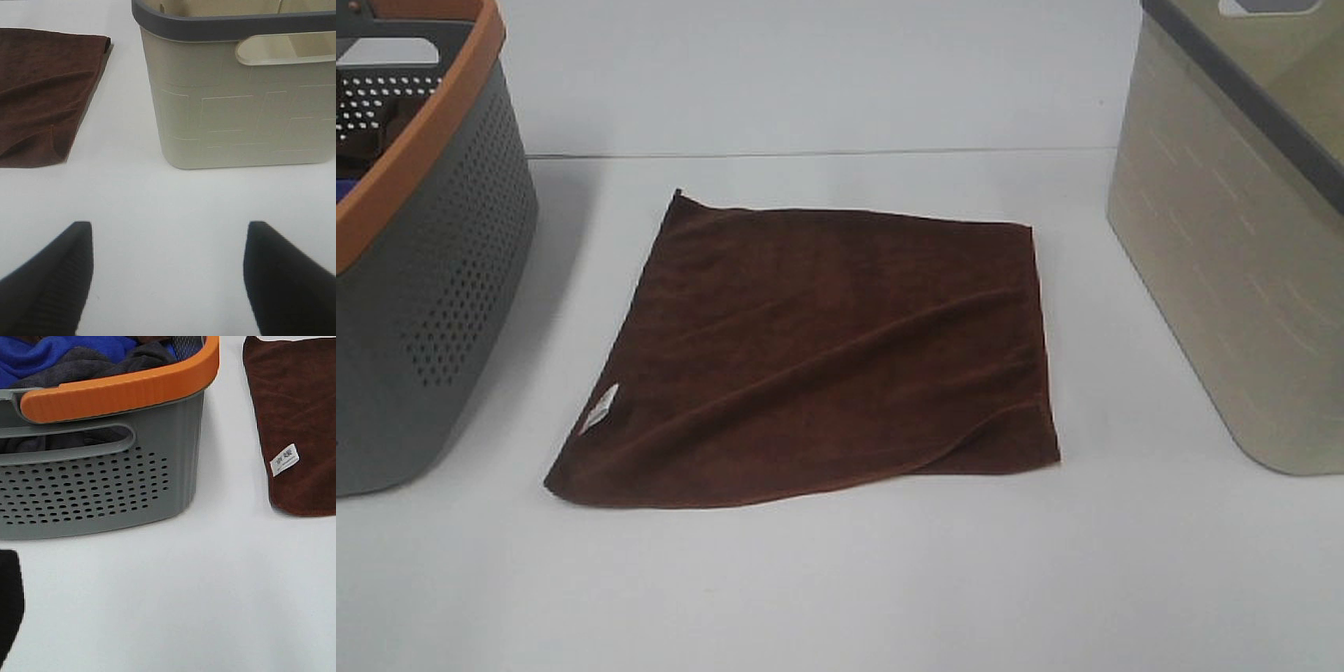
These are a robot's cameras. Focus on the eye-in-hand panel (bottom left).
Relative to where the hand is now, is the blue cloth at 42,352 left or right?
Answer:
left
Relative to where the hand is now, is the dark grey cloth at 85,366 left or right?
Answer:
left
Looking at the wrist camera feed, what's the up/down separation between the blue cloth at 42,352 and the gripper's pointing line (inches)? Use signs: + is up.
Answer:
+1.0
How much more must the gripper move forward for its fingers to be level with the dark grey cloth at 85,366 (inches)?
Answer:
14.5
